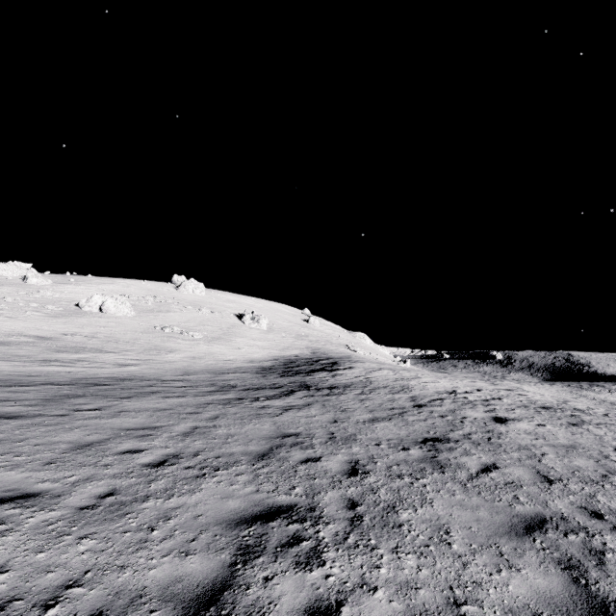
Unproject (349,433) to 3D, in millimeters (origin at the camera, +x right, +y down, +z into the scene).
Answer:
(1271, 3814, 9352)

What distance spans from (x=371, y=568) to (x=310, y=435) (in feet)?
17.5

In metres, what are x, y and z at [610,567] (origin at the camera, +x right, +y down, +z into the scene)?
(3.88, 3.33, 3.95)

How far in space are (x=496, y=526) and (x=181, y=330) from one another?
150 feet

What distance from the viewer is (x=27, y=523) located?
428 centimetres

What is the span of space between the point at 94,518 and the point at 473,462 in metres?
7.64

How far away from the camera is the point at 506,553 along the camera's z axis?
413 cm

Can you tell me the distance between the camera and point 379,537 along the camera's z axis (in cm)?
436

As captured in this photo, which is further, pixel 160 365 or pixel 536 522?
pixel 160 365

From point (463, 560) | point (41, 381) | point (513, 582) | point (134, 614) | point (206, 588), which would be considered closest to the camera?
point (134, 614)

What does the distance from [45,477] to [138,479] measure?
5.15 feet

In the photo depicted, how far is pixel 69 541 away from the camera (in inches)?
157

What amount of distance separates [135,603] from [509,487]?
6.49 m

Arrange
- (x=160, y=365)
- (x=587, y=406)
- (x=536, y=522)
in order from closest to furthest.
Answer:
(x=536, y=522)
(x=587, y=406)
(x=160, y=365)

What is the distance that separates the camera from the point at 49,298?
46.6 m

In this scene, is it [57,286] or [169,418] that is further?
[57,286]

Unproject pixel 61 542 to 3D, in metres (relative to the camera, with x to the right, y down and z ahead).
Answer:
(-3.17, 3.01, 3.95)

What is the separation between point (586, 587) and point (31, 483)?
822cm

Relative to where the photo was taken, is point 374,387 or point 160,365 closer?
point 374,387

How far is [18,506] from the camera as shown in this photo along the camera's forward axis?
4633mm

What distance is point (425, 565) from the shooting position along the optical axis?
3.85 meters

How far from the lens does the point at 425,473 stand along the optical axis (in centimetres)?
666

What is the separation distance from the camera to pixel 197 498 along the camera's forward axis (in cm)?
519
